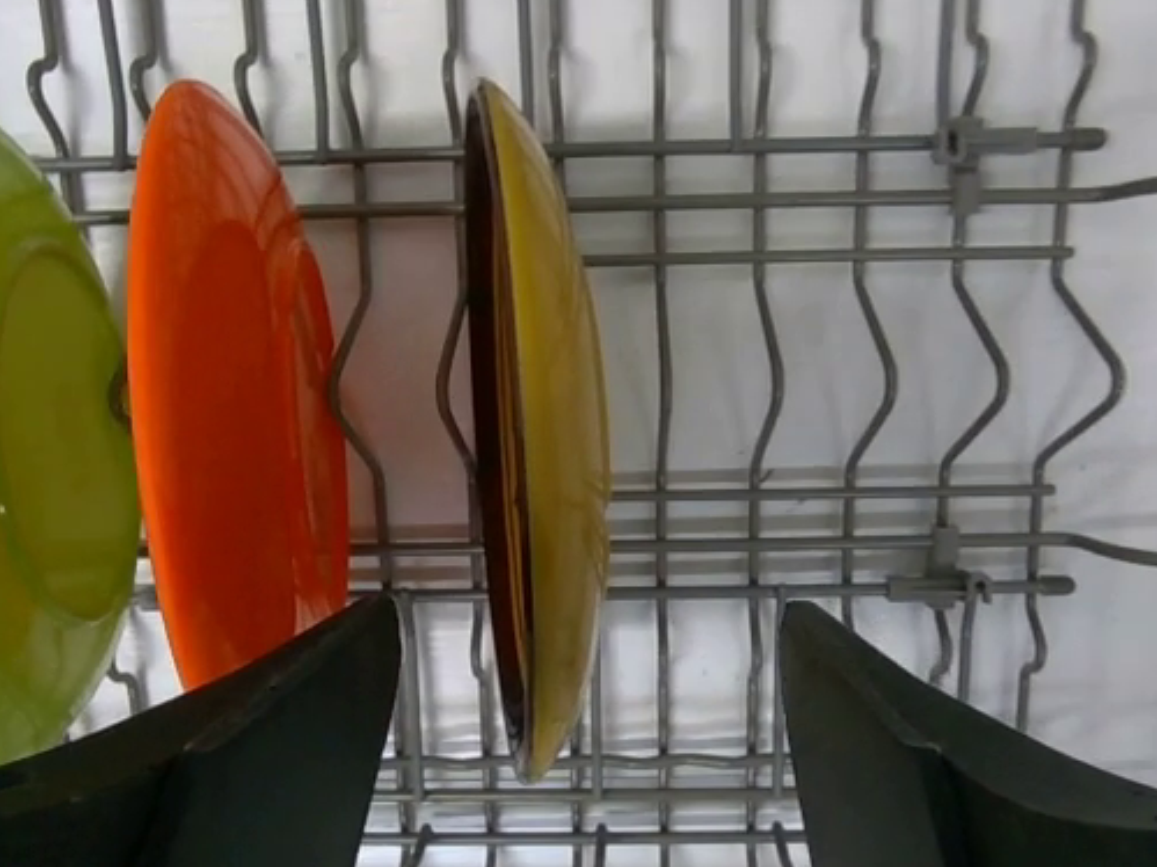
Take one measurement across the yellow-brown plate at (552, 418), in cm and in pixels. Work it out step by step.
Real size ~ 12.2 cm
Edges: (517, 109), (562, 748)
Apparent size = sqrt((562 - 517)**2 + (748 - 109)**2) = 641 px
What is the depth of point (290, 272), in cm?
18.5
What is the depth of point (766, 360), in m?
0.274
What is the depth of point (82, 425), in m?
0.204
